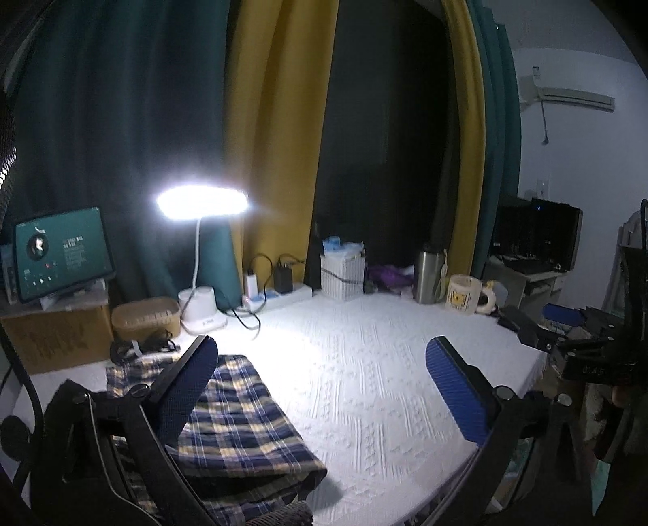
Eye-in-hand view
Prompt: what is distance of the spot at pixel (214, 276) to the camera
Response: In this image, the depth of the spot at pixel (214, 276) is roughly 54.7 cm.

Prompt: Between the spot at pixel (235, 300) and the spot at pixel (349, 355), which is nearer the lens?
Response: When the spot at pixel (349, 355) and the spot at pixel (235, 300) are compared by distance to the camera, the closer is the spot at pixel (349, 355).

Prompt: 21 cm: is the spot at pixel (233, 116) farther than that from the camera? (yes/no)
Response: Yes

Prompt: Answer this for the image: the spot at pixel (368, 366) closer to the camera than the spot at pixel (411, 215)? (yes/no)
Response: Yes

Prompt: Could you estimate how far the spot at pixel (114, 219) is from the camera?
Response: The picture puts the spot at pixel (114, 219) at a depth of 39.4 cm.

